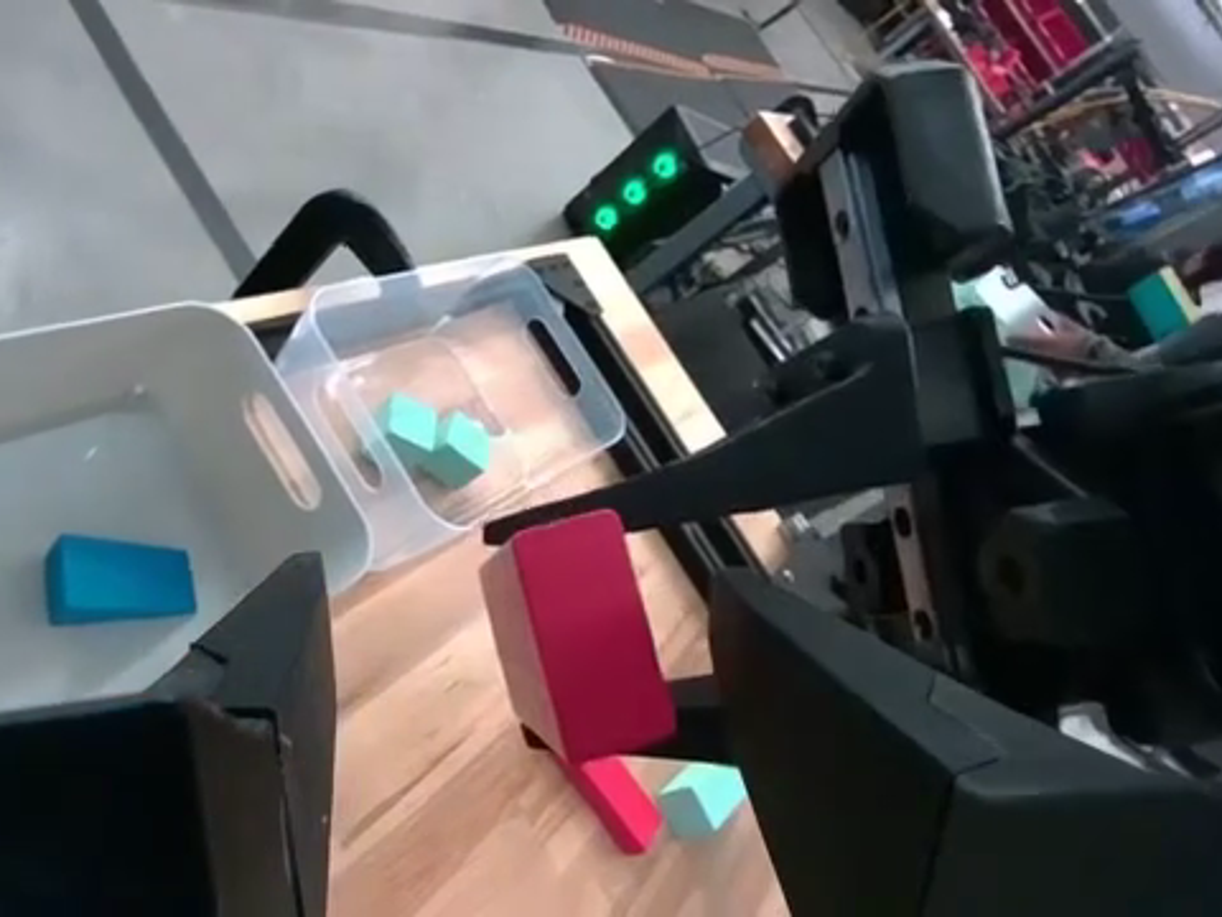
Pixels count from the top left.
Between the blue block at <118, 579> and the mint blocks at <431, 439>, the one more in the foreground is the blue block.
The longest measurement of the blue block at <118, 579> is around 2 in.
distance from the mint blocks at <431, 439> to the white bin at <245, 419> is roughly 5 in
